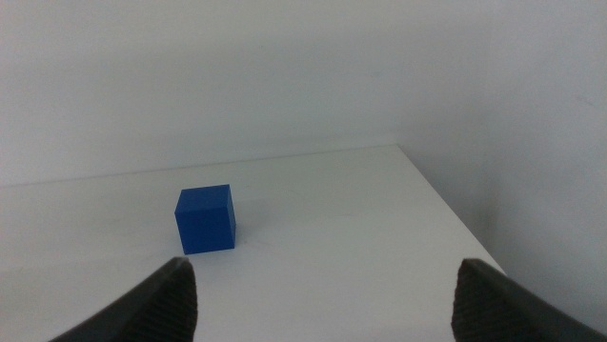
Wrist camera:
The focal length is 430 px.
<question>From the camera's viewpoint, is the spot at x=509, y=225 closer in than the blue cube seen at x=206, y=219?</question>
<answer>No</answer>
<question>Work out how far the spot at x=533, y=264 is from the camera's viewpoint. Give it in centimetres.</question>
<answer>59 centimetres or so.</answer>
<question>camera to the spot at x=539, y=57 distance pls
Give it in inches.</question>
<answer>The depth is 21 inches.</answer>
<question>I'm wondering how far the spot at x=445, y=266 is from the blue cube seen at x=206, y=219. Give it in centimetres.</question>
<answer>~24 centimetres</answer>
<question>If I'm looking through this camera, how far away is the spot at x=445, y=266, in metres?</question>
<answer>Estimated at 0.40 metres.</answer>
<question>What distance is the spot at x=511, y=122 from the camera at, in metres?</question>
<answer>Close to 0.60 metres.</answer>
